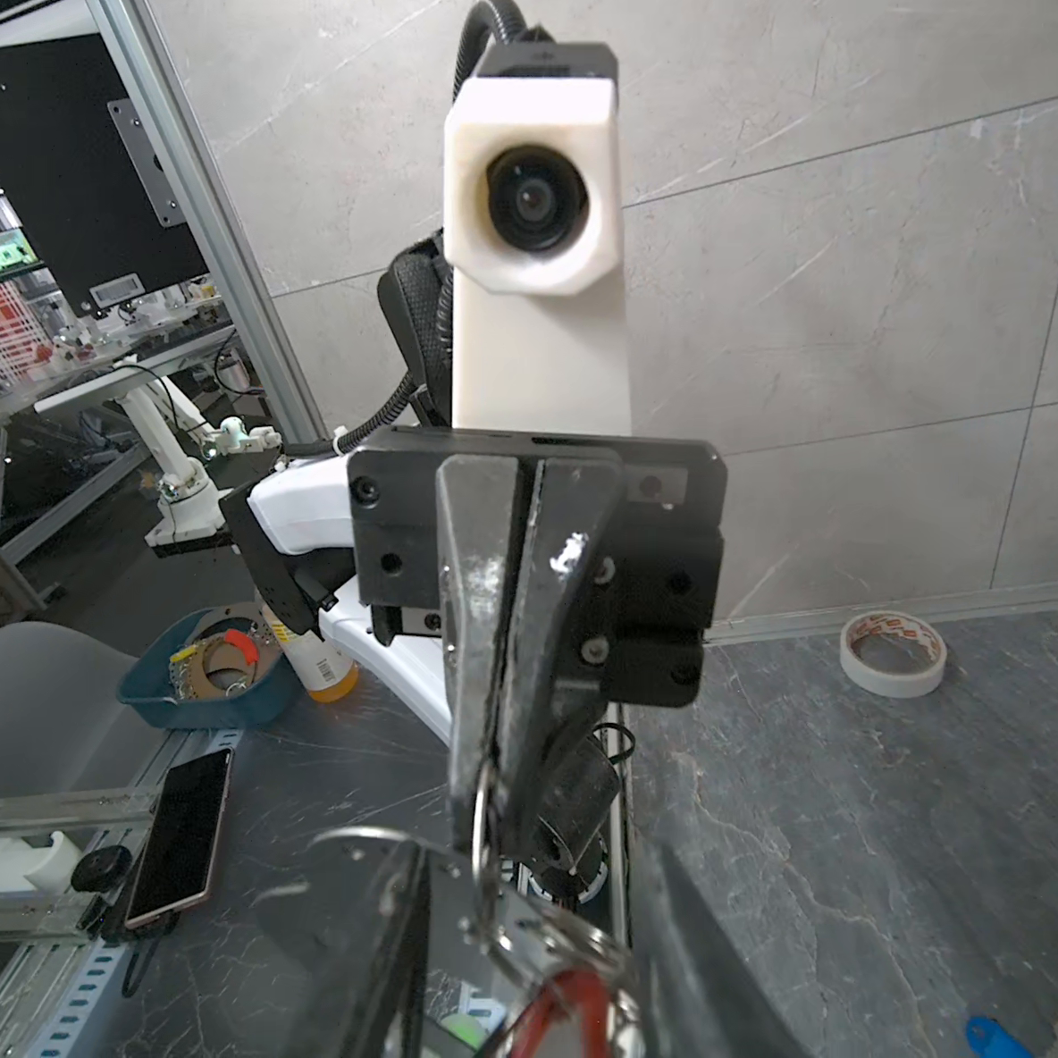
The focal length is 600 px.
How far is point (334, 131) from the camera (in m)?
0.530
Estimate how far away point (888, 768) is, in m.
0.525
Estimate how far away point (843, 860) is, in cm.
47.7
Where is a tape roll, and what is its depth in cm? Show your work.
Location: (883, 624)
Opposite edges: (893, 611), (893, 697)
Span in the image = 697 - 611 = 86 px
Actual span ≈ 9.1 cm
Distance = focal length · actual span / span in the image = 600 · 9.1 / 86 = 63.5 cm
